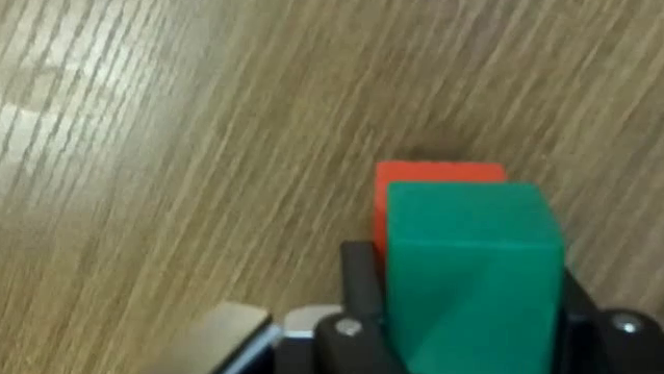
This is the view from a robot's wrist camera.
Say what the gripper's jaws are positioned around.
The gripper's jaws are on either side of the green block.
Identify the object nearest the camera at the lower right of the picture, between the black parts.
It is a green block.
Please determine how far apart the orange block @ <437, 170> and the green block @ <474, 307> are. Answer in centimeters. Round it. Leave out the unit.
5
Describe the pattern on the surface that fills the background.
It has a brown wood-grain pattern with streaks running diagonally.
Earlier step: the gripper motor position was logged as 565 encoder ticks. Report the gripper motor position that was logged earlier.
The gripper motor position was logged as 565 encoder ticks.
